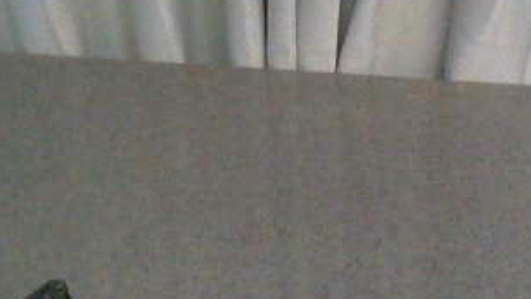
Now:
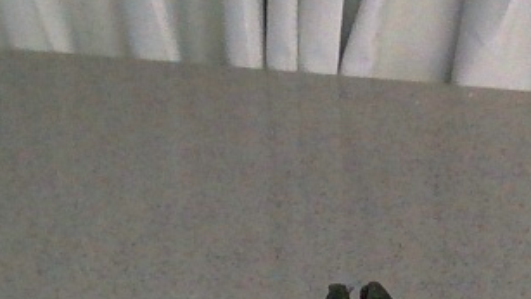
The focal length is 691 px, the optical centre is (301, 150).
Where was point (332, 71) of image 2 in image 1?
[330, 69]
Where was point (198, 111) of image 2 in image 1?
[202, 107]
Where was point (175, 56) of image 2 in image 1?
[181, 58]
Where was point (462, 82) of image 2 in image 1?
[454, 77]
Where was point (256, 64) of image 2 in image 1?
[258, 64]
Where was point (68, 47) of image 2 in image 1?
[78, 51]
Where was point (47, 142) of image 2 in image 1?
[60, 138]
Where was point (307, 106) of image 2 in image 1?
[306, 101]
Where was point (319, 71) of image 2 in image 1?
[317, 69]
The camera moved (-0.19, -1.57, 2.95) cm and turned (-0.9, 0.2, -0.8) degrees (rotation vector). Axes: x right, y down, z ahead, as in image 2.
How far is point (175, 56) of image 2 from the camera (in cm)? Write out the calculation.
In image 1: (181, 58)
Lens distortion: small
Corrected for the turn = (181, 58) rotated by (0.9, -0.2, 0.8) degrees = (180, 45)
Disparity in y = 45 - 56 = -11 px
Pixels from centre = 45 - 150 = -105 px
Depth = (focal length × move down - pixels from centre × move ahead) / disparity = (691 × (-1.57) - (-105) × 2.95) / (-11) = (-1084.87 - (-309.75)) / (-11) = -775.12 / (-11) = 70.5 cm
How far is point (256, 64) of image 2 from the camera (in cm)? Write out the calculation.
In image 1: (258, 64)
Lens distortion: small
Corrected for the turn = (258, 64) rotated by (0.9, -0.2, 0.8) degrees = (257, 52)
Disparity in y = 52 - 64 = -12 px
Pixels from centre = 52 - 150 = -98 px
Depth = (focal length × move down - pixels from centre × move ahead) / disparity = (691 × (-1.57) - (-98) × 2.95) / (-12) = (-1084.87 - (-289.1)) / (-12) = -795.77 / (-12) = 66.3 cm
